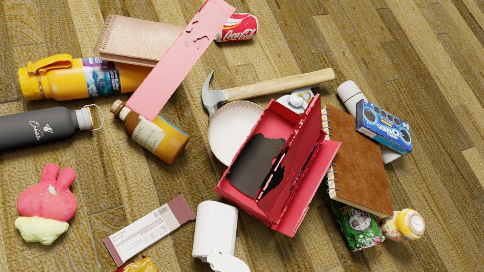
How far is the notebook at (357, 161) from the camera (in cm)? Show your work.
Edge pixels: (327, 104), (392, 215)
Physical size ≈ 27.2 cm
Size in pixels = sqrt((392 - 327)^2 + (215 - 104)^2) = 129 px
Focal length ≈ 350 px
Distance from the camera = focal length * physical size / size in pixels = 350 * 27.2 / 129 = 73.8 cm
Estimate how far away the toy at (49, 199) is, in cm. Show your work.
Edge pixels: (49, 163), (49, 245)
Physical size ≈ 13.6 cm
Size in pixels = 245 - 163 = 82 px
Distance from the camera = focal length * physical size / size in pixels = 350 * 13.6 / 82 = 58.0 cm
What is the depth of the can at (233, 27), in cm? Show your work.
Edge pixels: (215, 36), (256, 33)
Physical size ≈ 10.0 cm
Size in pixels = sqrt((256 - 215)^2 + (36 - 33)^2) = 41 px
Distance from the camera = focal length * physical size / size in pixels = 350 * 10.0 / 41 = 85.4 cm
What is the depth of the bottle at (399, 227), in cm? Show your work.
Edge pixels: (378, 225), (425, 225)
Physical size ≈ 9.7 cm
Size in pixels = 425 - 378 = 47 px
Distance from the camera = focal length * physical size / size in pixels = 350 * 9.7 / 47 = 72.2 cm
